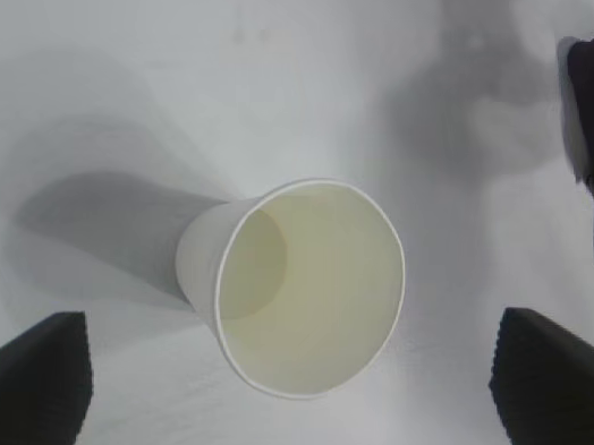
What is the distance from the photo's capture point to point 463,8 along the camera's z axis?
0.975ft

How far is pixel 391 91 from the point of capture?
0.279 metres

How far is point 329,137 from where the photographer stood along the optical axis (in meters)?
0.264

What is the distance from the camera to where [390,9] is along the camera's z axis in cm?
27.7

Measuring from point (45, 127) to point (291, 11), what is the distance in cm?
11.3

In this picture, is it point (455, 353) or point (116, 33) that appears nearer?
point (116, 33)

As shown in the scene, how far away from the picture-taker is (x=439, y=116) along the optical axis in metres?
0.294

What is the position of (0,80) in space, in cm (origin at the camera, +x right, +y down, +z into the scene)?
(-10.2, -4.9, 20.2)

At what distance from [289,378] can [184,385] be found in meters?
0.072

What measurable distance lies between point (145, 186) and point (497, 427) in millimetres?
230

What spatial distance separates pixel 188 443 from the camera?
0.787 ft

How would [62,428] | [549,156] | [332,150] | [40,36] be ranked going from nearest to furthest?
1. [62,428]
2. [40,36]
3. [332,150]
4. [549,156]

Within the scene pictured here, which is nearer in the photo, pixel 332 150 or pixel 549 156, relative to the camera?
pixel 332 150

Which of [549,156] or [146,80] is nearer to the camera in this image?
[146,80]

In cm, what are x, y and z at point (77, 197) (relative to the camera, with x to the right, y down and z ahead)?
(-8.0, -0.9, 21.6)

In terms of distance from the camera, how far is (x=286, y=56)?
0.252m

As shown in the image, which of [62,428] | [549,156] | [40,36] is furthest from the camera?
[549,156]

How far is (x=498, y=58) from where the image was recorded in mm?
310

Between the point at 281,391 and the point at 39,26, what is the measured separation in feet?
0.494

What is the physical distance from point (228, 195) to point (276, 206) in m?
0.021

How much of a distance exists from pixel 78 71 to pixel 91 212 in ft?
0.169

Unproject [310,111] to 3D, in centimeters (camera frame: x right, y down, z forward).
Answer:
(0.6, -4.9, 25.9)

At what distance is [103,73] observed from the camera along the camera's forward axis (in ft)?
0.714
